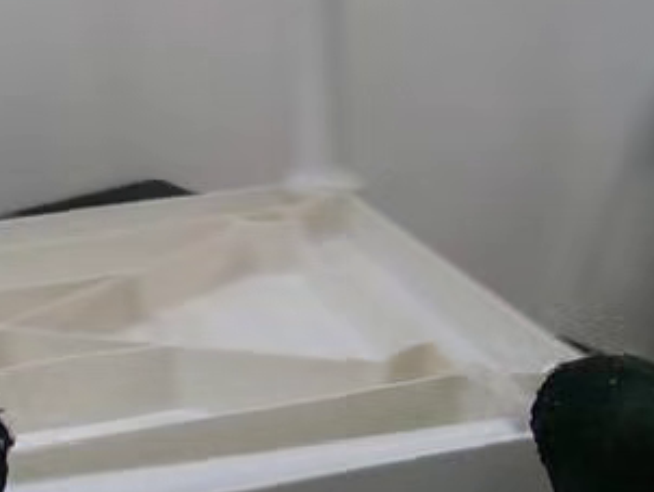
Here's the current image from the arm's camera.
Depth-wise, point 639,408 or point 139,397: which comes first?
Answer:
Point 639,408.
Could you estimate how far point 416,350 is from the camera?
Answer:
0.388 m.
Could you check which is nearer to the camera, point 343,480 or point 354,324?
Answer:
Point 343,480.
In this picture, how far from the camera is point 412,263?
Answer:
0.466 m.
Does point 195,313 fall at a range of less than 0.3 m from the camera? (yes/no)
Answer:
No.
